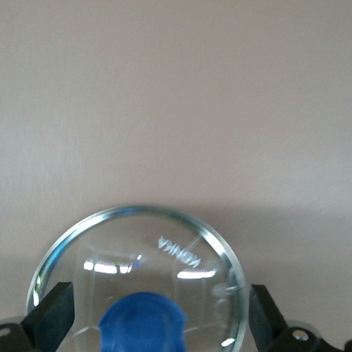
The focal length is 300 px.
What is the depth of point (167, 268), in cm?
24.2
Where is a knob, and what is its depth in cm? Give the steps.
Position in the image: (143, 336)
Endpoints: (100, 330), (184, 330)
Apparent size = 184 - 100 = 84 px
Physical size ≈ 5.3 cm
Depth = focal length * physical size / apparent size = 300 * 5.3 / 84 = 18.9 cm
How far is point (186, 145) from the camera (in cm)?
24.6
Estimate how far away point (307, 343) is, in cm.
10.0
